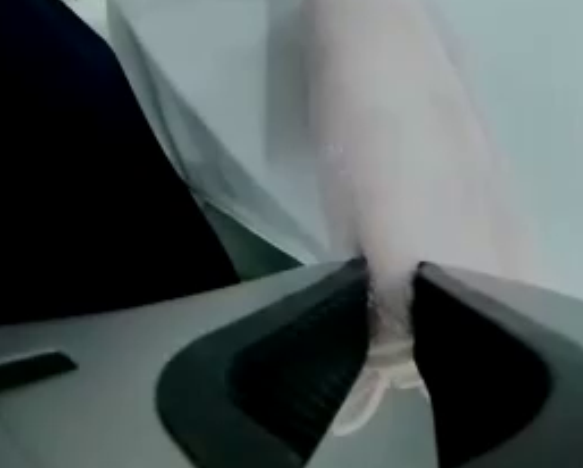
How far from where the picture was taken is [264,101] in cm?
22.5

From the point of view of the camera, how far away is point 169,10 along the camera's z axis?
0.272 meters

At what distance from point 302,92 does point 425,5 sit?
14.9cm

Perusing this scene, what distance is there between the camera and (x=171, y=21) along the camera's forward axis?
266mm

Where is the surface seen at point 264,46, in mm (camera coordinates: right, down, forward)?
(-27, -140, 242)

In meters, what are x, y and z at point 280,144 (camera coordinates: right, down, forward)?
(-0.008, -0.054, 0.212)

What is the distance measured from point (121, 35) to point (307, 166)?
249 mm

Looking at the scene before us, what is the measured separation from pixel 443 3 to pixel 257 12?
0.173 m

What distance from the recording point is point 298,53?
0.235 metres

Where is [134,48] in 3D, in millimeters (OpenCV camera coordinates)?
(-149, -150, 276)

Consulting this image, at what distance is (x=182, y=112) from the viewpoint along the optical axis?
242 mm

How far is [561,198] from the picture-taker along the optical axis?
0.171 meters

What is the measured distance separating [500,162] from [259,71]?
0.181m

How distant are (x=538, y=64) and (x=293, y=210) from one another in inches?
8.91

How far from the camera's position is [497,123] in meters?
0.194

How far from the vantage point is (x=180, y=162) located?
0.277 meters

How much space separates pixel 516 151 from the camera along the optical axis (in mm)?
186
